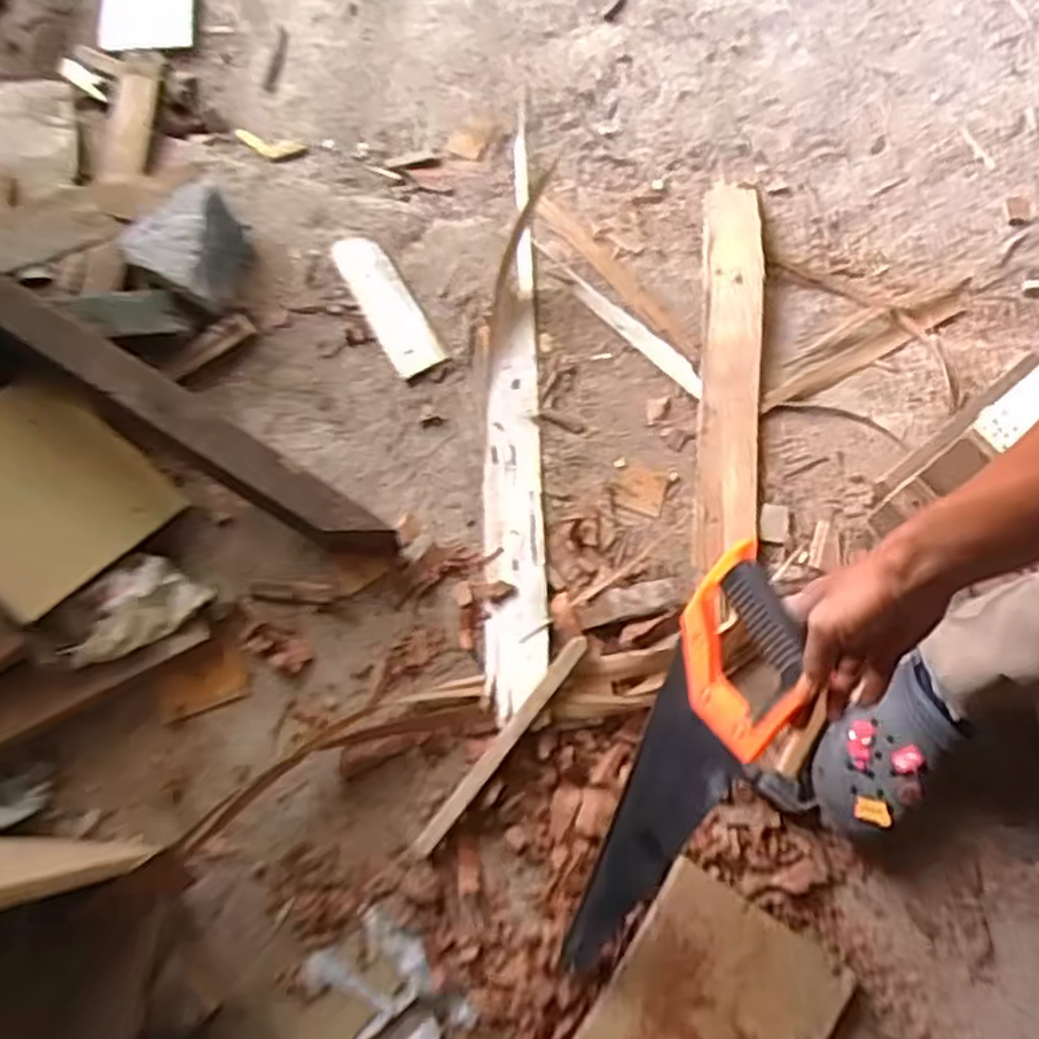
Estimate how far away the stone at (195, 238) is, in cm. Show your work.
Endpoints: (127, 228), (241, 294)
Actual size ≈ 15.4 cm
Size in the image = √((241 − 127)² + (294 − 228)²) = 132 px
Focal length ≈ 860 px
Distance = focal length × actual size / size in the image = 860 × 15.4 / 132 = 100.3 cm
